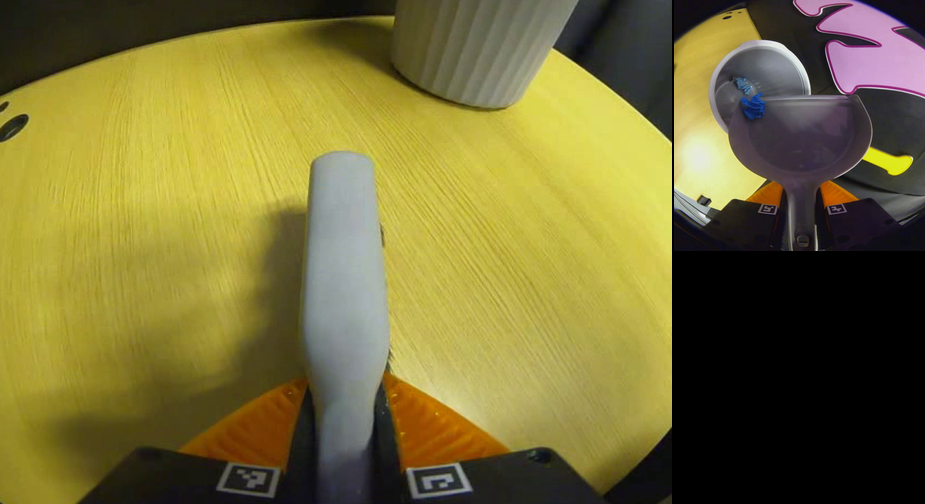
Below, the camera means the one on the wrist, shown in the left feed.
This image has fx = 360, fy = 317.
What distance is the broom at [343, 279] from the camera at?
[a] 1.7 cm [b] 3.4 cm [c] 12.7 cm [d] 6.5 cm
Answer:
c
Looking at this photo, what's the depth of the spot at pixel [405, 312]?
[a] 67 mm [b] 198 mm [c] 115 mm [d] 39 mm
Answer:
b
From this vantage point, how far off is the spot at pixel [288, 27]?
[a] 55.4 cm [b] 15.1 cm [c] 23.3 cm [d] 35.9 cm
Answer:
d
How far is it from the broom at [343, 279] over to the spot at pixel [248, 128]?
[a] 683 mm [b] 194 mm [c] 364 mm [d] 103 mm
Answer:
b
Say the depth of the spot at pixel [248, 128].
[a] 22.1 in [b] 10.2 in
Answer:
b
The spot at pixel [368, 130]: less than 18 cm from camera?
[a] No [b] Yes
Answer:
a
